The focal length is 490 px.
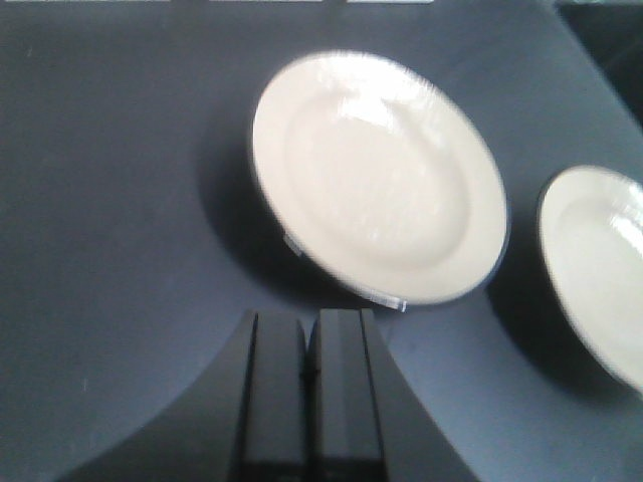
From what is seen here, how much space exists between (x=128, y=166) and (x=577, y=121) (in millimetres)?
531

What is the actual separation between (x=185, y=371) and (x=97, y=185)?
14.0 cm

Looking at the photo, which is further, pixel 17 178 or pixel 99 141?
pixel 99 141

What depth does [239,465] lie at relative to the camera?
2.67 inches

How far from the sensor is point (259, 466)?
7.1cm

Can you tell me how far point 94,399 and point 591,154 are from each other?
576 mm

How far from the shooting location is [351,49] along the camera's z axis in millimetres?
514

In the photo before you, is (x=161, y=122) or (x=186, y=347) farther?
(x=161, y=122)

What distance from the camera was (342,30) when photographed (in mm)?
524

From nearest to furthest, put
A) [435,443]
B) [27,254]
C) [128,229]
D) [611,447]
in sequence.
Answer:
[435,443] → [27,254] → [128,229] → [611,447]

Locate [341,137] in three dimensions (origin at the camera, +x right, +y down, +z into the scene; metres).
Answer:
(0.025, -0.064, 0.386)

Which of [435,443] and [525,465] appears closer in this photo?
[435,443]

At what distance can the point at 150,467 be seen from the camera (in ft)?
0.204

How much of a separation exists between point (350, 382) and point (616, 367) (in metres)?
0.378

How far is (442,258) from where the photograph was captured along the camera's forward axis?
352 mm

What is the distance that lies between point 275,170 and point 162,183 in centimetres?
9.0

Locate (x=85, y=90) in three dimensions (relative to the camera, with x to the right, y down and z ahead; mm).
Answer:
(-167, -97, 375)

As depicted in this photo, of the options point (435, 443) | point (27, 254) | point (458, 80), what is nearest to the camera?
point (435, 443)

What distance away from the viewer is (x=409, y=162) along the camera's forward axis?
40.1 centimetres

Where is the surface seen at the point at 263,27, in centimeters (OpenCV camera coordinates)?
(-4.3, -18.5, 48.1)

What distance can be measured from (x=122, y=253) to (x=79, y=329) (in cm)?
5.4

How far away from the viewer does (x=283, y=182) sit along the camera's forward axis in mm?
334

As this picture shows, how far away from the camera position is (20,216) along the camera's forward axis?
0.315 metres
